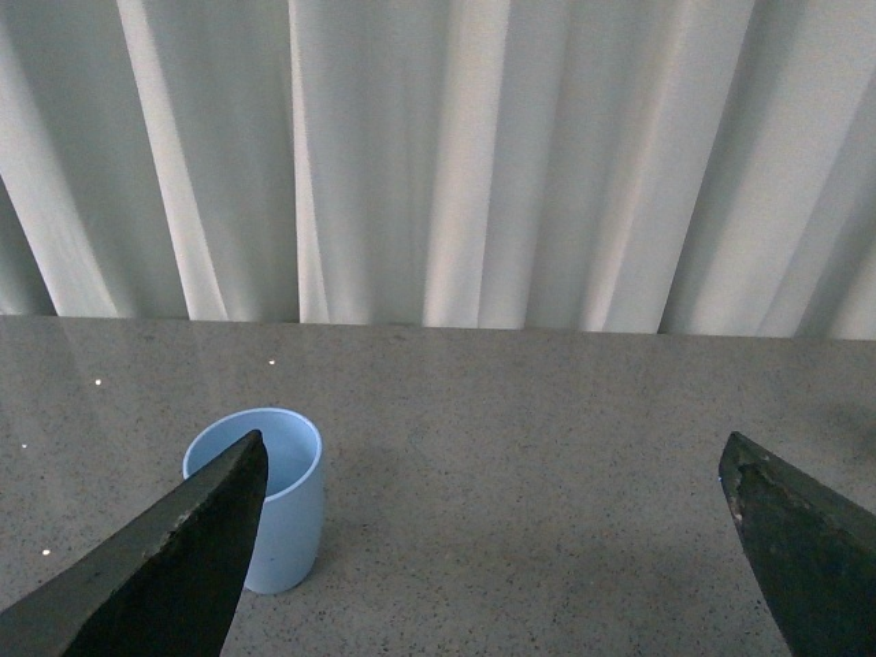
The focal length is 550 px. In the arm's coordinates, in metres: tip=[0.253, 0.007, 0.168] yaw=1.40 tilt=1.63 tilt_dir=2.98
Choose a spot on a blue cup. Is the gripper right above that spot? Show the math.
Blue cup: at (285, 500)
Spot straight below the gripper: below the picture
Error right in the picture ~ -0.088 m
Error up in the picture ~ 0.146 m
Picture right, in the arm's axes = (cos(yaw), sin(yaw)) = (cos(1.40), sin(1.40)) = (0.170, 0.985)
Picture up, in the arm's axes = (-sin(yaw), cos(yaw)) = (-0.985, 0.170)
Move = error right * picture right + error up * picture up = -0.088 * (0.170, 0.985) + 0.146 * (-0.985, 0.170) = (-0.159, -0.062) m
New position = tip + move = (0.253, 0.007) + (-0.159, -0.062) = (0.094, -0.055) m
Distance to move = sqrt((-0.159)**2 + (-0.062)**2) = 0.171 m
Lined up (within 0.02 m)? 0.171 >= 0.02, so no
